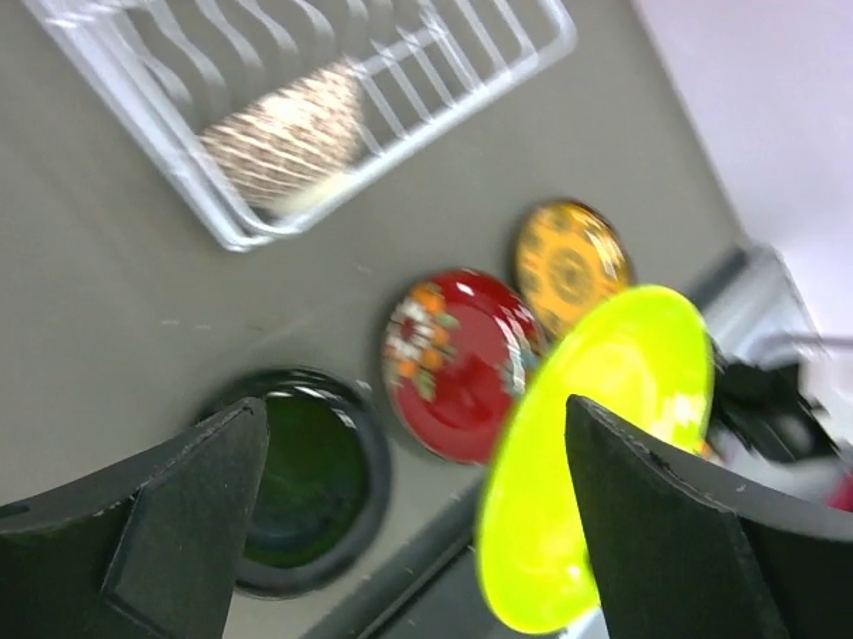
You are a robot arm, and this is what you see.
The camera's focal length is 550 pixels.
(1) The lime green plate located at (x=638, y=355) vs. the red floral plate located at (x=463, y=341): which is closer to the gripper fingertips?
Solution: The lime green plate.
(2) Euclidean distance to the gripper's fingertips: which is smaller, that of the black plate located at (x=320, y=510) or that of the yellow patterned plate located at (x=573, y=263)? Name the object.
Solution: The black plate.
